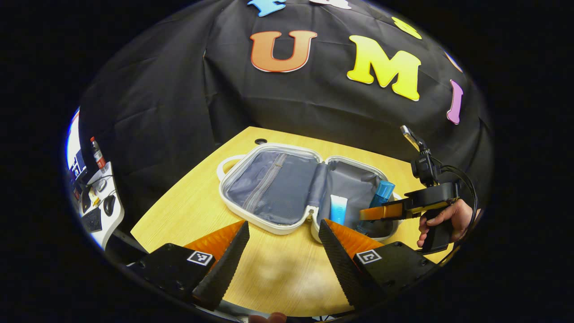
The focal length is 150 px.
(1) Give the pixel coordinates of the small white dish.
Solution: This photo doesn't show any small white dish.
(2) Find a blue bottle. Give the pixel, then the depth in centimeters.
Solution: (383, 191), 22.5 cm
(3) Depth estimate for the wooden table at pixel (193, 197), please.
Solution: 29.6 cm
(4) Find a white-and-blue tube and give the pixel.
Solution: (338, 210)
